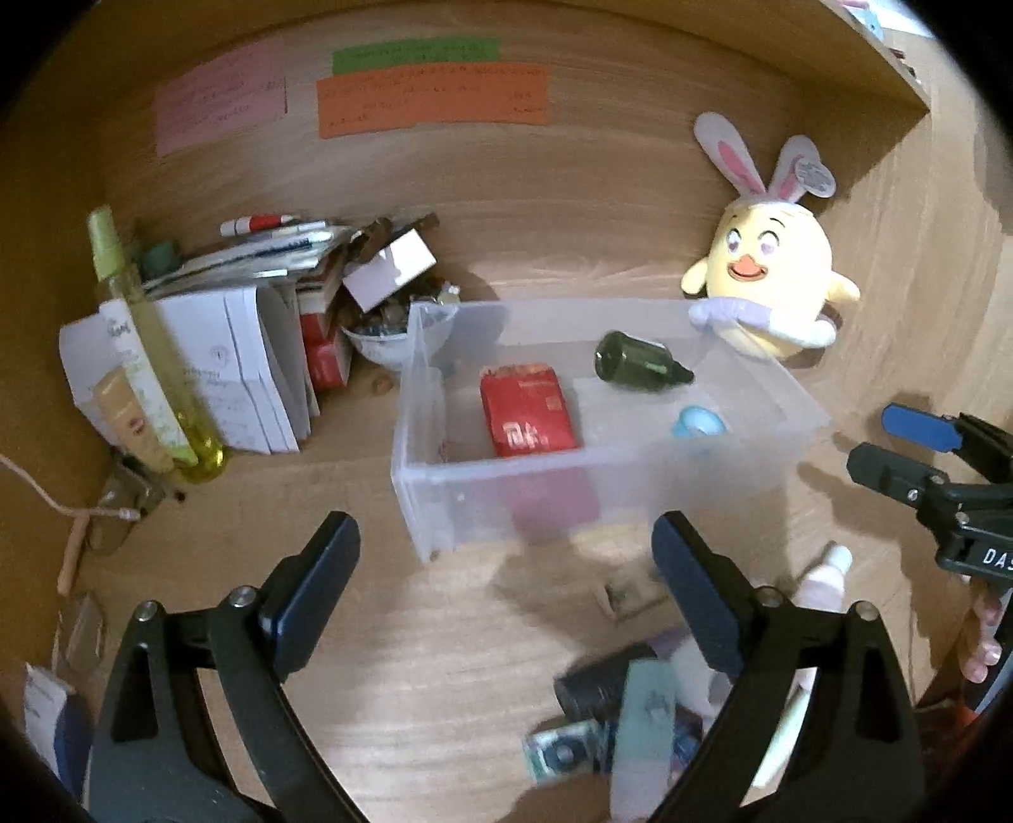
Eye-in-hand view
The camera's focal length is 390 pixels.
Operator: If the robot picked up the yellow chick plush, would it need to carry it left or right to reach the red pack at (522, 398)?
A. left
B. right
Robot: A
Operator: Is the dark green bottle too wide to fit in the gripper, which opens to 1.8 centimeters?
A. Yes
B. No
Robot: A
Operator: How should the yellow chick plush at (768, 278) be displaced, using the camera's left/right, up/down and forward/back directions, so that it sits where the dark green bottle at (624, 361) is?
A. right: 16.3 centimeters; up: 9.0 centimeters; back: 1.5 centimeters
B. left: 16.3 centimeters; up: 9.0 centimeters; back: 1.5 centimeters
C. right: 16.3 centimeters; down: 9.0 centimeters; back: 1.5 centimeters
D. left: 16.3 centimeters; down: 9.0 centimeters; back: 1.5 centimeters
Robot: D
